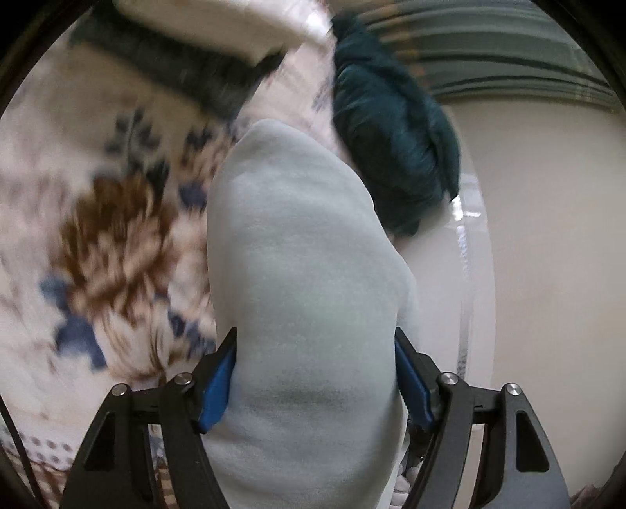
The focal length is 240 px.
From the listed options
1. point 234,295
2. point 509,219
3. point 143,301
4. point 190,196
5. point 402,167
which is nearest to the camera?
point 234,295

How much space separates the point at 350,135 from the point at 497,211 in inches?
33.77

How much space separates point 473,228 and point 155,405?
1.214 meters

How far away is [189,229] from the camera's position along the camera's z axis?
26.7 cm

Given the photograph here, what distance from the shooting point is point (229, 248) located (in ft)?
0.384

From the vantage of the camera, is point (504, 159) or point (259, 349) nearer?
point (259, 349)

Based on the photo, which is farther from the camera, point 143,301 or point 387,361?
point 143,301

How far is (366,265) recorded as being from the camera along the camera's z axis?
0.110m

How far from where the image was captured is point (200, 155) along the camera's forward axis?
27.7 centimetres

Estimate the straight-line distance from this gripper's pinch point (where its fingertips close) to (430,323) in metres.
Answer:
0.932

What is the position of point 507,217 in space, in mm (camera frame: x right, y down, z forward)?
(931, -235, 883)

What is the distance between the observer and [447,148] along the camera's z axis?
75.6 centimetres

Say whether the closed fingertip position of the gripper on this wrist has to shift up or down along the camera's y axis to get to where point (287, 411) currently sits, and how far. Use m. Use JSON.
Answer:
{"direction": "down", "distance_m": 0.021}

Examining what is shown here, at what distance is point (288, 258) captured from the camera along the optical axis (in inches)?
4.03

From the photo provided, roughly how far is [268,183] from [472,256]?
3.520 ft

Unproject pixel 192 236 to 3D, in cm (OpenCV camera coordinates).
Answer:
(-15.4, -3.6, 26.9)

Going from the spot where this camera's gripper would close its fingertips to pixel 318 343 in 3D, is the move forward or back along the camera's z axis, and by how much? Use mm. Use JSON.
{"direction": "back", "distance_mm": 43}

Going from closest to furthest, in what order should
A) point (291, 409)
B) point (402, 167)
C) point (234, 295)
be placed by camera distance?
point (291, 409) < point (234, 295) < point (402, 167)

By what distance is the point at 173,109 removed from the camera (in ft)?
0.739

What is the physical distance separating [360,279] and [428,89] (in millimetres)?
1759

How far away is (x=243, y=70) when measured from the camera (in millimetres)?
226

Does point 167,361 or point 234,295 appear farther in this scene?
point 167,361

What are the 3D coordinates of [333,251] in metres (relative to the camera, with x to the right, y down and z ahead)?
(0.008, -0.006, 0.106)

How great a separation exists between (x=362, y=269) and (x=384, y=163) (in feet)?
2.209

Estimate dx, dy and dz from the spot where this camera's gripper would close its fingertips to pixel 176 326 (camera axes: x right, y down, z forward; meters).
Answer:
(-0.161, 0.036, 0.106)

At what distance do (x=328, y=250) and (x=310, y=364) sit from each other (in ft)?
0.162

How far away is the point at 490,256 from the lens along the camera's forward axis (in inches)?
34.45
